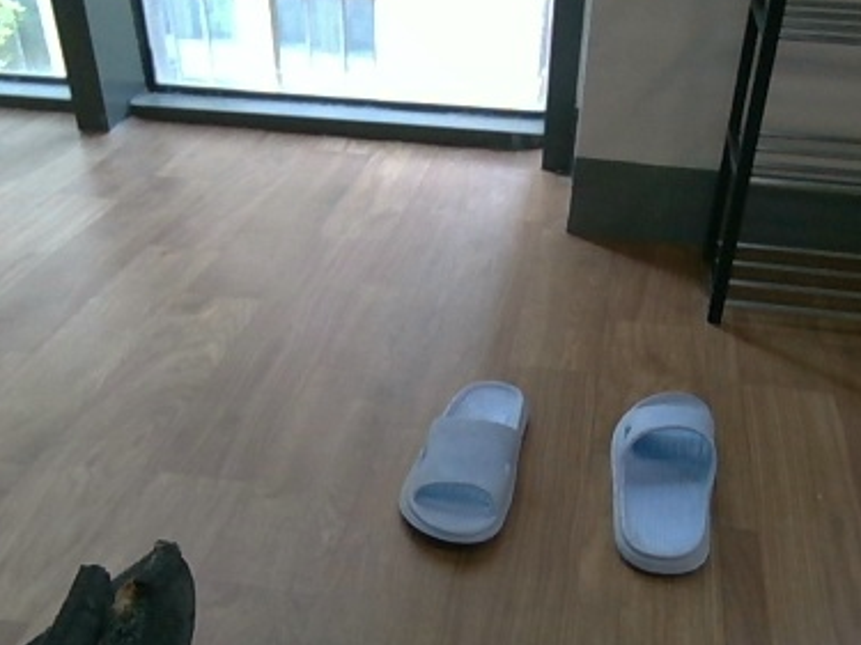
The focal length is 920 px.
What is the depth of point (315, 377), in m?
1.021
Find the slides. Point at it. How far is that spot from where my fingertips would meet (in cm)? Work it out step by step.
Where the fingertips would meet: at (555, 575), depth: about 10.2 cm
Slides: at (469, 460), depth: about 84.0 cm
Ahead = object depth - fingertip depth = 84.0 - 10.2 = 73.8 cm
Right of the fingertips: about -1.4 cm
Down from the fingertips: about 5.0 cm
Distance = sqrt(ahead^2 + right^2 + down^2) = sqrt(73.8^2 + (-1.4)^2 + 5.0^2) = 74.0 cm
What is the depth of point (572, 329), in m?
1.112
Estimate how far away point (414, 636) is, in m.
0.713
